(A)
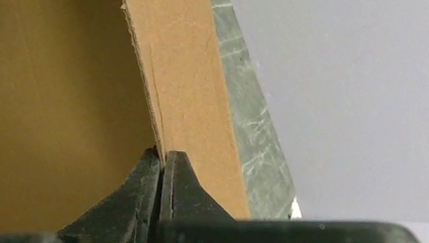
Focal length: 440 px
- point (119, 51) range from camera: 0.199 m
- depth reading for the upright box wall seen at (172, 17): 0.148 m
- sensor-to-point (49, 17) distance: 0.206 m
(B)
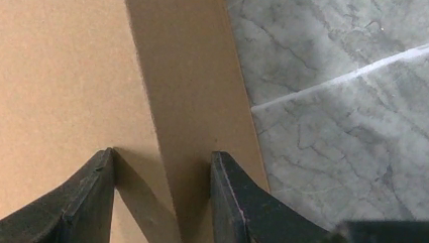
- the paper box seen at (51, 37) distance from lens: 0.149 m
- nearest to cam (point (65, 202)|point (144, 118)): point (65, 202)
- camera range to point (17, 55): 0.162 m
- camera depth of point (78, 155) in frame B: 0.151 m
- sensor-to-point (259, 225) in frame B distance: 0.082 m
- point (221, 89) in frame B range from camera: 0.162 m
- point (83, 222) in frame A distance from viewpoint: 0.084 m
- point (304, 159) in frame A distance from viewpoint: 0.683 m
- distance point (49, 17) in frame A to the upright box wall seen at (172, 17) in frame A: 0.089 m
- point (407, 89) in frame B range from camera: 0.146 m
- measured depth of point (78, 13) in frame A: 0.201 m
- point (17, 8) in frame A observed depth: 0.209 m
